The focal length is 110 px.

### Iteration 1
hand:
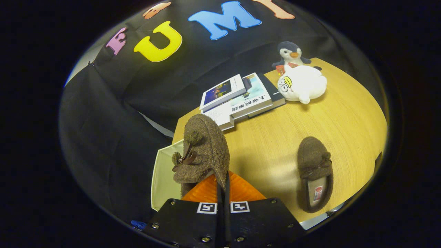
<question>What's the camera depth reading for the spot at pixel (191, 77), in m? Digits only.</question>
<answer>0.650</answer>
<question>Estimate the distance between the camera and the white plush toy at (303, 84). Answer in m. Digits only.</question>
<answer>0.272</answer>
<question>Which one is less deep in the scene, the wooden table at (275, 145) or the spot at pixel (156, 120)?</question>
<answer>wooden table at (275, 145)</answer>
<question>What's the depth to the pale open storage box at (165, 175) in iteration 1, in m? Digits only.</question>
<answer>0.333</answer>
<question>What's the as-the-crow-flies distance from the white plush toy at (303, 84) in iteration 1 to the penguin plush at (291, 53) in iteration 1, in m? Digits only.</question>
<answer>0.162</answer>

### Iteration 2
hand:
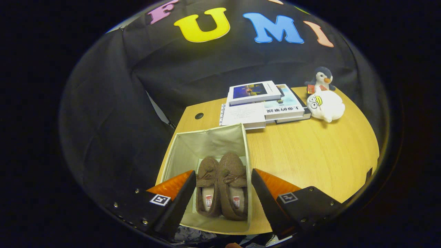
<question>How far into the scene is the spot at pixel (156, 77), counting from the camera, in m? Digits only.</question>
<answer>0.627</answer>
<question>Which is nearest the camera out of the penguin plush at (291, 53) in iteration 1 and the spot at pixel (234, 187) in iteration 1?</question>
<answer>spot at pixel (234, 187) in iteration 1</answer>
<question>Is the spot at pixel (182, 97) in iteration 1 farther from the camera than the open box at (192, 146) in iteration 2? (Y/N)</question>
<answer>Y</answer>
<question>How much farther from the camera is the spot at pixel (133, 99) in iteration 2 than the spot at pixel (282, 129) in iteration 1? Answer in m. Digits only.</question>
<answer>0.261</answer>
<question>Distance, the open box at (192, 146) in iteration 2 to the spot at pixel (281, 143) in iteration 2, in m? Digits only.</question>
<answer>0.300</answer>
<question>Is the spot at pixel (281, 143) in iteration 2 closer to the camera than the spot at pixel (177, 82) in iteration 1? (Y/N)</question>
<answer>Y</answer>
